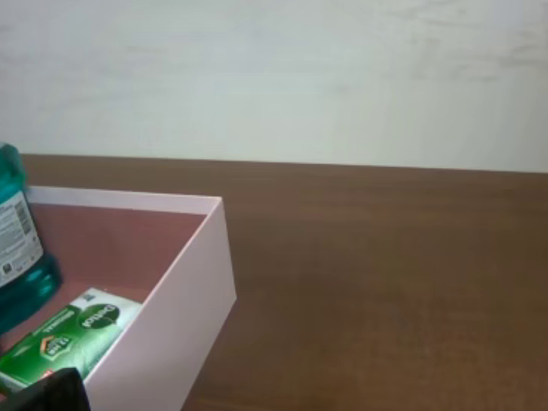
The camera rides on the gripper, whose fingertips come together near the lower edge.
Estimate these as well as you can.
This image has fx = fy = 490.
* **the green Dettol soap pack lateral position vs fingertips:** 16 cm to the left
